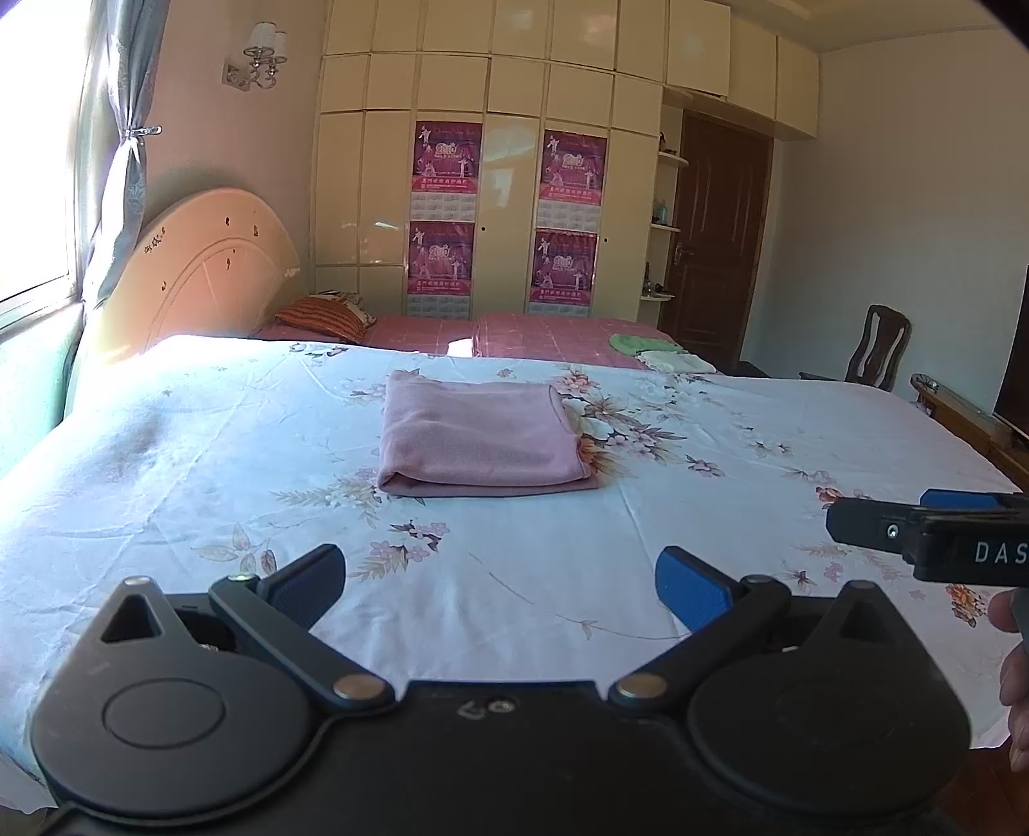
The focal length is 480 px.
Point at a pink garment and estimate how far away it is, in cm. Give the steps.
Pixel: (451, 439)
Edge pixels: (382, 431), (577, 449)
Size in pixels = √((577 − 382)² + (449 − 431)²) = 196 px
Real size ≈ 23.0 cm
Distance = focal length × real size ÷ size in pixels = 480 × 23.0 ÷ 196 = 56.3 cm
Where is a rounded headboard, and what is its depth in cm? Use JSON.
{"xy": [205, 271], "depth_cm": 132.3}
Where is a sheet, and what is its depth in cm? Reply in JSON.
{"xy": [212, 460], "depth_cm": 52.0}
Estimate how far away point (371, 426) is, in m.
0.643
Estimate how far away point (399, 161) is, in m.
2.417
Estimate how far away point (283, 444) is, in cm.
57.4
